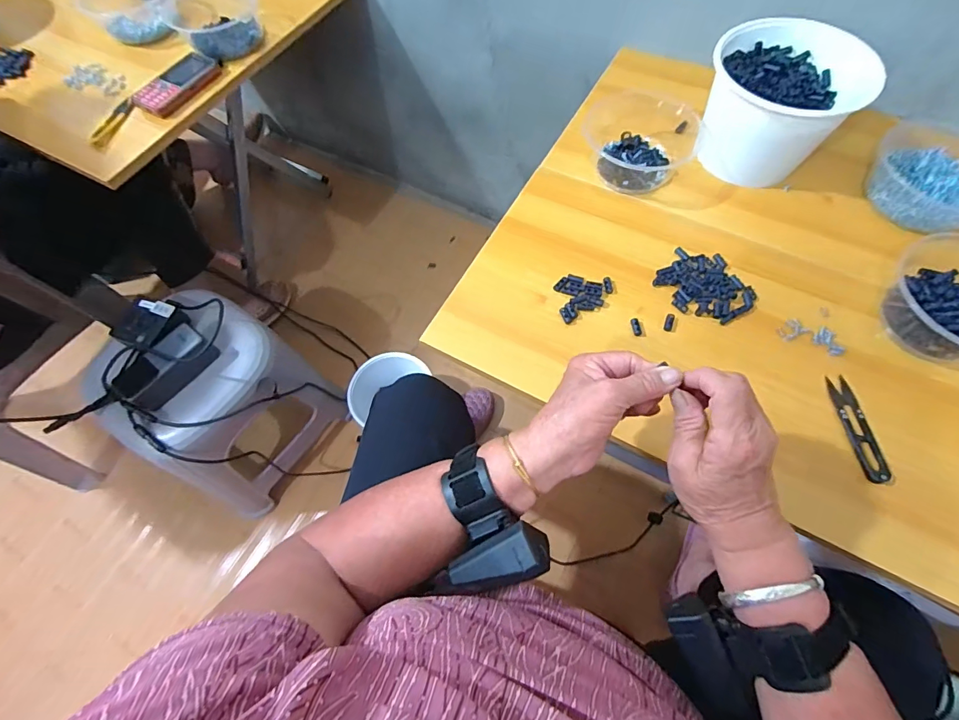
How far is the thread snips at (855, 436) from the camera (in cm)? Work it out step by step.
Edge pixels: (829, 378), (880, 485)
True span ≈ 11.0 cm
Span in the image = sqrt((880 - 829)^2 + (485 - 378)^2) = 119 px
Focal length ≈ 440 px
Depth = focal length * true span / span in the image = 440 * 11.0 / 119 = 40.7 cm
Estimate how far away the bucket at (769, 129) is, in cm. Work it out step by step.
Edge pixels: (708, 92), (881, 92)
True span ≈ 20.3 cm
Span in the image = 881 - 708 = 173 px
Depth = focal length * true span / span in the image = 440 * 20.3 / 173 = 51.6 cm
